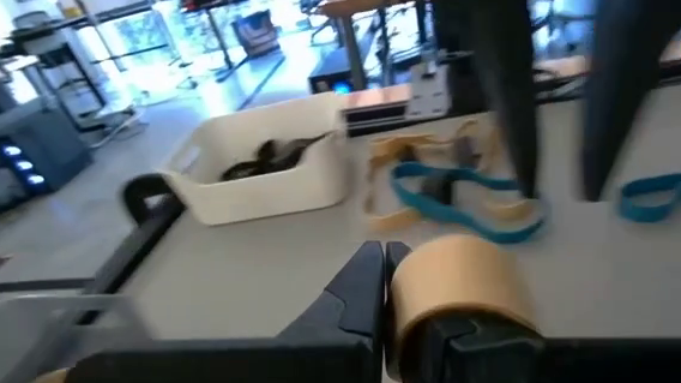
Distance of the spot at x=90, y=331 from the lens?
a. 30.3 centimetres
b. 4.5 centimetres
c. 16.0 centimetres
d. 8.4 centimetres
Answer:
a. 30.3 centimetres
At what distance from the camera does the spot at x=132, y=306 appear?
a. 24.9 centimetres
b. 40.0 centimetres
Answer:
a. 24.9 centimetres
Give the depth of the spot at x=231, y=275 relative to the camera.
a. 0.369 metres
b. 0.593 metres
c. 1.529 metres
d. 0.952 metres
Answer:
a. 0.369 metres
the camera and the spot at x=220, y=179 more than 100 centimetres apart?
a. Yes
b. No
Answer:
b. No
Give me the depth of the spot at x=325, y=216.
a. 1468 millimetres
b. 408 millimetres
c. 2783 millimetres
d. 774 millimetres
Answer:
b. 408 millimetres
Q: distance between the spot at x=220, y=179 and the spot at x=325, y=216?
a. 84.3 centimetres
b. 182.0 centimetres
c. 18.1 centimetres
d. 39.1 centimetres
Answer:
c. 18.1 centimetres
